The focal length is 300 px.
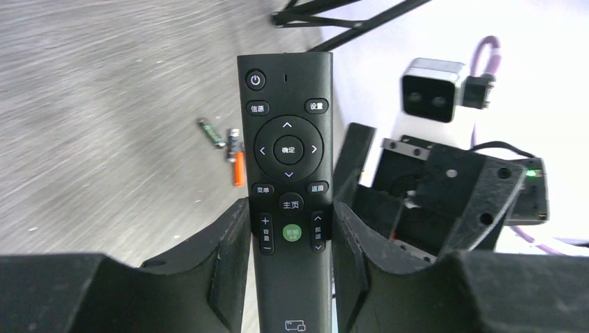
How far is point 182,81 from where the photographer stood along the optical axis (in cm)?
31.7

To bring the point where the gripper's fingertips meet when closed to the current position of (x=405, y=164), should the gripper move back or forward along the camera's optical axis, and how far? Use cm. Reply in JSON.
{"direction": "forward", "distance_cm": 9.7}

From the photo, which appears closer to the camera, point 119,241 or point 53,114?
point 53,114

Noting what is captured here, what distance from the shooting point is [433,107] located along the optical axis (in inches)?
9.00

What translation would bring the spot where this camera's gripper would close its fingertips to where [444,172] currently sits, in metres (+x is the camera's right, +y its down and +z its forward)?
(0.113, -0.014, 0.069)

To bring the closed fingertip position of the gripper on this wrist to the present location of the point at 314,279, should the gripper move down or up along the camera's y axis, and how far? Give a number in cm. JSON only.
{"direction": "down", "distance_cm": 3.5}

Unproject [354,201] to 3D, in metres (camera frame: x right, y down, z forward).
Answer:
(0.050, 0.029, 0.251)

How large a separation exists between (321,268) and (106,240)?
20.2 centimetres

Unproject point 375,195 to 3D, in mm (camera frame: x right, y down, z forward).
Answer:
(67, 23, 247)

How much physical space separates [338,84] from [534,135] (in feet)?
1.370

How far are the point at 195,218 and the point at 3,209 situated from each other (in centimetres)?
16.1

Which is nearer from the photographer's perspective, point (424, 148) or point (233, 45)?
point (424, 148)

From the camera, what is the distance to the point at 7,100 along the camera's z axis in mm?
197

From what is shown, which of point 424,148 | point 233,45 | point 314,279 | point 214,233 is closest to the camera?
point 214,233

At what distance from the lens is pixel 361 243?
0.087 metres

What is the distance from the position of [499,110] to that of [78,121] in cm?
69.7

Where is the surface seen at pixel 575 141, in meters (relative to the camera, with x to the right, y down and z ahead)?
(0.551, -0.049, 0.582)

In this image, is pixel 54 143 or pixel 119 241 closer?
pixel 54 143

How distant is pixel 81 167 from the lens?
0.765 feet

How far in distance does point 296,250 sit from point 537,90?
647 mm

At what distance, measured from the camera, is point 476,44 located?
0.555 meters

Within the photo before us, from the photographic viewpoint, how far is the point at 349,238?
0.092 meters

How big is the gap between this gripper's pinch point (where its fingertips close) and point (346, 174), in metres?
0.097

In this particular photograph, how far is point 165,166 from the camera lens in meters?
0.299

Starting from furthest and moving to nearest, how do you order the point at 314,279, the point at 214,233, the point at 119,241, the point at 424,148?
the point at 119,241 > the point at 424,148 > the point at 314,279 > the point at 214,233

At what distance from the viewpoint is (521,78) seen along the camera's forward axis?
558mm

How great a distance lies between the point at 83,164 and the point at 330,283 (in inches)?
8.36
